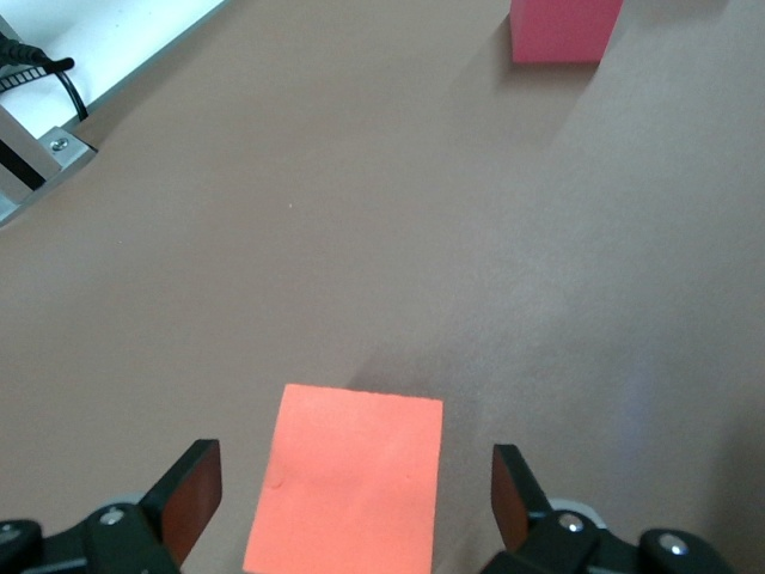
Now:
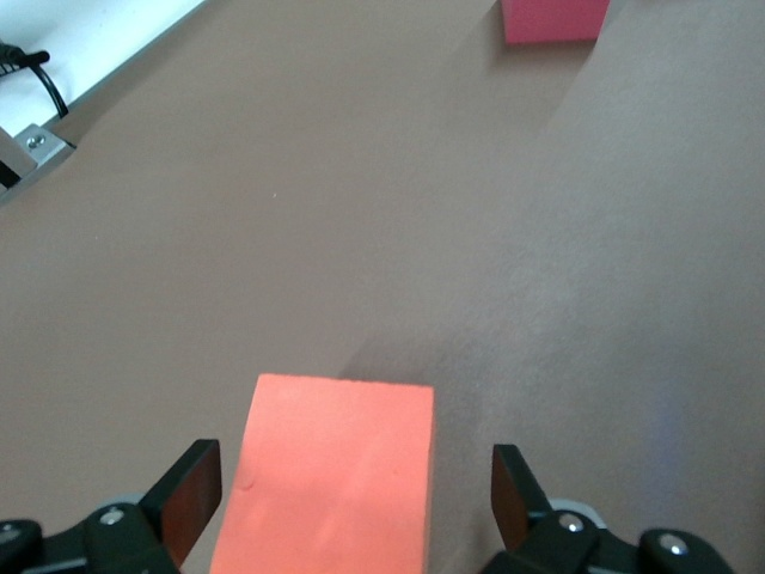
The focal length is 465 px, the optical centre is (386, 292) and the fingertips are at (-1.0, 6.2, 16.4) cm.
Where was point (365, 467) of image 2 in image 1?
[381, 470]
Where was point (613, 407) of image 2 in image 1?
[603, 416]
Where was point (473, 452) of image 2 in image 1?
[474, 455]
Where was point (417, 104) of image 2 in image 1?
[426, 120]
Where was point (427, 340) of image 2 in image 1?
[433, 350]
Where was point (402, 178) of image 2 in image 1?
[411, 193]
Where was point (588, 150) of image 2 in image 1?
[589, 171]
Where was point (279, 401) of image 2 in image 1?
[304, 409]
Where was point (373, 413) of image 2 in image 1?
[388, 422]
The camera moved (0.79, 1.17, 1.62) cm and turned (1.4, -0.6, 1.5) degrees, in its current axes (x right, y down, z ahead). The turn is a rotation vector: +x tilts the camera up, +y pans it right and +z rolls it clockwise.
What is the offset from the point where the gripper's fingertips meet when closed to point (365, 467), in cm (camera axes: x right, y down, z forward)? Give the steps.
In image 1: (381, 470)
Lens distortion: small
With the camera's turn undone = (381, 470) rotated by (-1.4, 0.6, -1.5) degrees = (391, 483)
Disparity in x = 391 − 365 = 26 px
Pixels from centre = 391 − 386 = 5 px
Depth = (focal length × move right − pixels from centre × move ahead) / disparity = (465 × 0.79 − 5 × 1.62) / 26 = (367.35 − 8.1) / 26 = 359.25 / 26 = 13.8 cm
Right of the camera = (x − centre x) × depth / focal length = (365 − 386) × 13.8 / 465 = -0.6 cm
Down from the camera = (y − centre y) × depth / focal length = (467 − 292) × 13.8 / 465 = 5.2 cm
Offset = (right, down, depth) − fingertips = (-0.6, 5.2, 13.8) − (-1.0, 6.2, 16.4) = (0.4, -1.0, -2.6) cm
Between the fingers? maybe
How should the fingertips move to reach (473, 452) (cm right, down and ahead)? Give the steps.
In image 1: (474, 455)
Lens distortion: small
With the camera's turn undone = (474, 455) rotated by (-1.4, 0.6, -1.5) degrees = (484, 466)
Disparity in y = 466 − 452 = 14 px
Pixels from centre = 466 − 292 = 174 px
Depth = (focal length × move down − pixels from centre × move ahead) / disparity = (465 × 1.17 − 174 × 1.62) / 14 = (544.05 − 281.88) / 14 = 262.17 / 14 = 18.7 cm
Right of the camera = (x − centre x) × depth / focal length = (473 − 386) × 18.7 / 465 = 3.5 cm
Down from the camera = (y − centre y) × depth / focal length = (452 − 292) × 18.7 / 465 = 6.4 cm
Offset = (right, down, depth) − fingertips = (3.5, 6.4, 18.7) − (-1.0, 6.2, 16.4) = (4.5, 0.2, 2.3) cm
Between the fingers? no
